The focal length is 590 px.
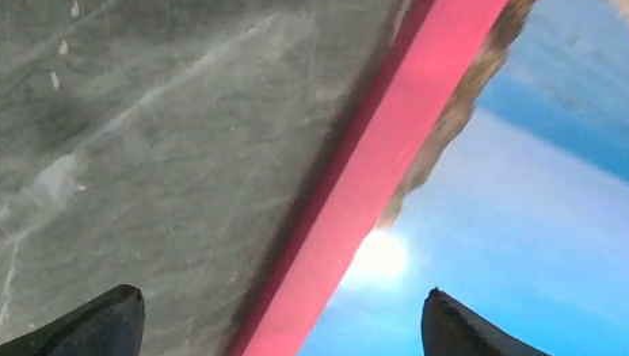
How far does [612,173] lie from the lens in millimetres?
248

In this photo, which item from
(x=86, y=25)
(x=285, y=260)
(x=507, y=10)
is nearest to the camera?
(x=86, y=25)

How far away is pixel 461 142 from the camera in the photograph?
0.229 metres

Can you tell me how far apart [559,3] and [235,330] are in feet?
0.592

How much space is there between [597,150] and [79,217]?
7.88 inches

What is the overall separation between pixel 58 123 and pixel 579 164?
19.7 cm

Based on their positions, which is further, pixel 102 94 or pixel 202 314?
pixel 202 314

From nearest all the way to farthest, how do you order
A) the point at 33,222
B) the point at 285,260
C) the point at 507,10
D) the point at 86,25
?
the point at 86,25, the point at 33,222, the point at 507,10, the point at 285,260

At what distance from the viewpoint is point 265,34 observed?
180mm

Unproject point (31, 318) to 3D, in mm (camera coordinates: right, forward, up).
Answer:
(-96, 193, -48)

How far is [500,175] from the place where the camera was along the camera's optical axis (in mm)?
239

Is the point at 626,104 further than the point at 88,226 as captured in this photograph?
Yes

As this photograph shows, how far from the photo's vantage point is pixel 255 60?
0.183m

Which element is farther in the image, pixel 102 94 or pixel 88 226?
pixel 88 226

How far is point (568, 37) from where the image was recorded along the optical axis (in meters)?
0.218

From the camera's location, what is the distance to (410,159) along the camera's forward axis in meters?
0.221

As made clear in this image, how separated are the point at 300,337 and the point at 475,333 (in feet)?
0.508

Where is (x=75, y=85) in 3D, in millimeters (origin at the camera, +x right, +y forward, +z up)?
(-65, 159, 25)

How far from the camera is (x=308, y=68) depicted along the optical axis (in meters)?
0.195

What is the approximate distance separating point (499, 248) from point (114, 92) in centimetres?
17.3

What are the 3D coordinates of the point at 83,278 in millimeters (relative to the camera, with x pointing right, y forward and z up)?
(-78, 195, -34)

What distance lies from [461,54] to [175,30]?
0.316 ft

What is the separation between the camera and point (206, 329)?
24.1 centimetres
